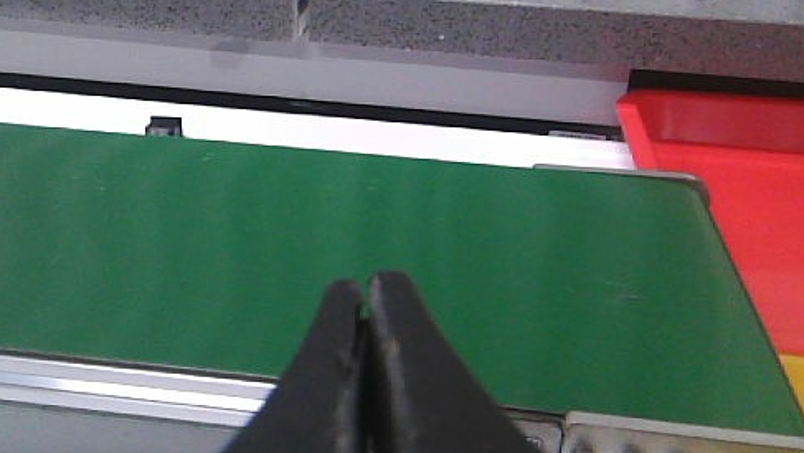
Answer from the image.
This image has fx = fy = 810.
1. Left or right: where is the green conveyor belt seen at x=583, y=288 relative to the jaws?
right
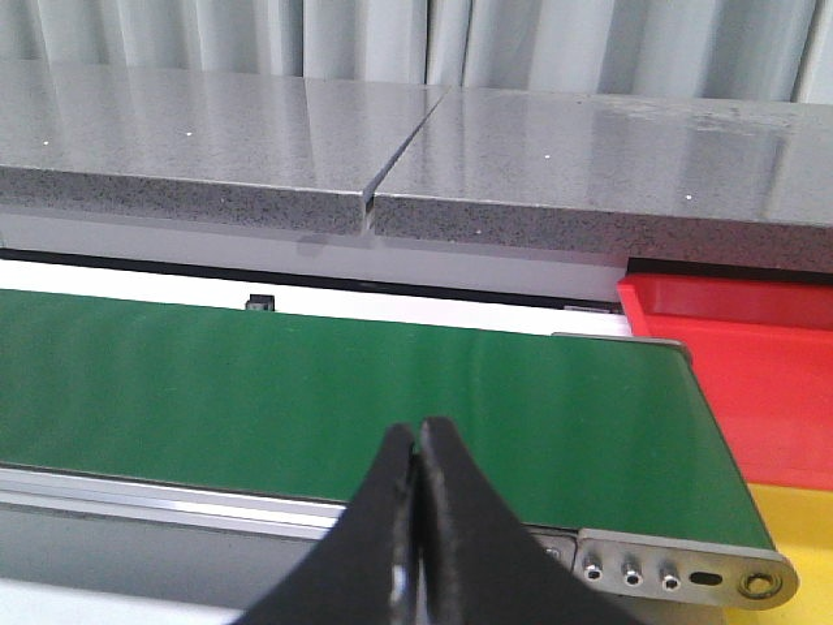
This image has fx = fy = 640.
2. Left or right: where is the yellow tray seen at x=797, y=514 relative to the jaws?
right
